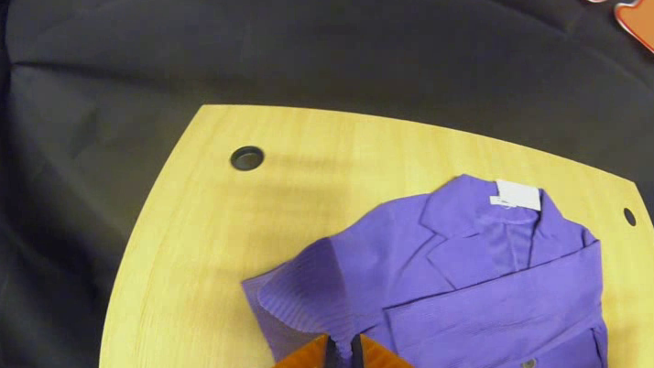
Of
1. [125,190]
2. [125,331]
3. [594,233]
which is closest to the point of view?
[125,331]

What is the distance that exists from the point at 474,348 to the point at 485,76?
18.32 inches

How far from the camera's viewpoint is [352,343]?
11.9 centimetres

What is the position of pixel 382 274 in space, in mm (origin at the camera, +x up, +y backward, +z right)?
(-131, -357, 71)

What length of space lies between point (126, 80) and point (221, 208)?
395 mm

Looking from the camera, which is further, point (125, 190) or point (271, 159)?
point (125, 190)

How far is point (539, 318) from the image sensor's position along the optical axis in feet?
0.983

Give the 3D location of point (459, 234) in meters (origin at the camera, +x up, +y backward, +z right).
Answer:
(-0.081, -0.396, 0.196)

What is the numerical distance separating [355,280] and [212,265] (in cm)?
19.2

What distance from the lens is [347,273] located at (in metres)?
0.358

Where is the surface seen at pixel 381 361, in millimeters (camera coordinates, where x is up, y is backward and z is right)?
(-83, -100, 22)

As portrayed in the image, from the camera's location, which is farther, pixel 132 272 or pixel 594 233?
pixel 594 233

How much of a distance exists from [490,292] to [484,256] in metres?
0.064

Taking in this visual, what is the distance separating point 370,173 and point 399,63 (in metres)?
0.212

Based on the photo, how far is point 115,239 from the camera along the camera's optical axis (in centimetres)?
66.4

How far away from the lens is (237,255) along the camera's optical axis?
36.7 centimetres

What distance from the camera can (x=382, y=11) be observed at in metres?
0.339

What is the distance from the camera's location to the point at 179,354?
269 mm

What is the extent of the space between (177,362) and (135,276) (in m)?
0.151

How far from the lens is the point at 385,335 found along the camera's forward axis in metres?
0.299

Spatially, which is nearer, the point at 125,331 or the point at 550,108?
the point at 125,331

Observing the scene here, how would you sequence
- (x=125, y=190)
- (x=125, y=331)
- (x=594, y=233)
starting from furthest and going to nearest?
(x=125, y=190) → (x=594, y=233) → (x=125, y=331)

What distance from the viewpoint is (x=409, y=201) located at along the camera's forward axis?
43.0 cm
